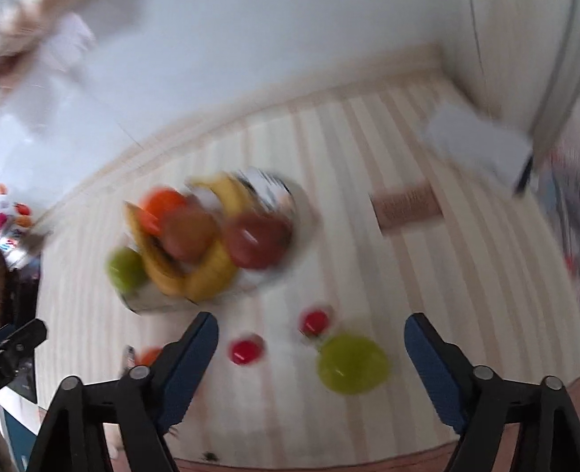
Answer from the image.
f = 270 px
What distance separates the white folded cloth at pixel (474,144) from the camera?

27.1 cm

Which sits in front relative to the camera, the green fruit at pixel (352,364) or the plate at pixel (288,202)?

the green fruit

Compare the point at (212,148) with the brown card at pixel (406,204): which one is closer to the camera?

the brown card at pixel (406,204)

how far is the plate at pixel (288,202) from the green fruit at pixel (352,364) in real life

18.1 cm

Camera distance of the point at (261,183)?

32.8 cm

Order the red fruit at pixel (247,350) and the point at (386,188) by distance to the camera: which is closest?

the red fruit at pixel (247,350)

